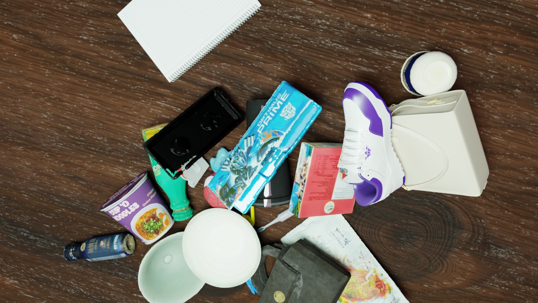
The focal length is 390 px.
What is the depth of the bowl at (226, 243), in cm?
84.8
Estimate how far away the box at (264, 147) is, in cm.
69.2
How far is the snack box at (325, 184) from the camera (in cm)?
76.7
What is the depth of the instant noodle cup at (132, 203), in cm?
83.1
